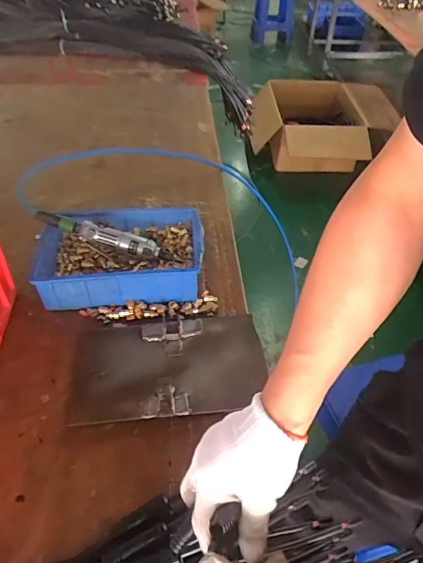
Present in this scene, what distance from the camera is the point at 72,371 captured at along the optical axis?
2.215ft

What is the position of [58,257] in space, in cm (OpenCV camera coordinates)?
(-30.1, -4.7, 83.8)

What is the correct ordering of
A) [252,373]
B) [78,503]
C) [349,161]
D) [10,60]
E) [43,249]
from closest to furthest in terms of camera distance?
1. [78,503]
2. [252,373]
3. [43,249]
4. [10,60]
5. [349,161]

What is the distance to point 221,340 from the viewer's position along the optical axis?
0.710 meters

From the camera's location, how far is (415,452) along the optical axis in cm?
47.7

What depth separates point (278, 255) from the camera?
2.183 metres

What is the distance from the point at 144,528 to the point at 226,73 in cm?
173.2

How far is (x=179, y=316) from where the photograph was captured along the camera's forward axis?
76.1cm

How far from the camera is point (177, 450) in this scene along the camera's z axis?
1.939ft

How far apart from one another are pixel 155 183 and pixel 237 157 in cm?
149.9

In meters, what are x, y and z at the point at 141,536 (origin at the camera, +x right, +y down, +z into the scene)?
(-0.077, 0.282, 0.471)

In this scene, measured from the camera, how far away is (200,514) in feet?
1.274

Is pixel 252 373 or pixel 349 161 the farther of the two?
pixel 349 161

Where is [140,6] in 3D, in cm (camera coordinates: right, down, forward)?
(-37.1, -143.5, 222.0)

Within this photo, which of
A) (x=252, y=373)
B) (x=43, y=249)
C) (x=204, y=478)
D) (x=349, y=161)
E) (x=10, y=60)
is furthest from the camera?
(x=349, y=161)

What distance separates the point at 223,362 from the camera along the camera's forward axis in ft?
2.236

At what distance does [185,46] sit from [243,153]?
0.821m

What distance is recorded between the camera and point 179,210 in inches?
33.86

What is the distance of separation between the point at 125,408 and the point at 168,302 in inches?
8.39

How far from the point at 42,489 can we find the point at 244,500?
0.308 metres

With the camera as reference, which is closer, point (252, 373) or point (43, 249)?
point (252, 373)

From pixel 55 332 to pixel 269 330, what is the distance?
3.469 ft

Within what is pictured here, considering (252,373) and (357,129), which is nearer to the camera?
(252,373)
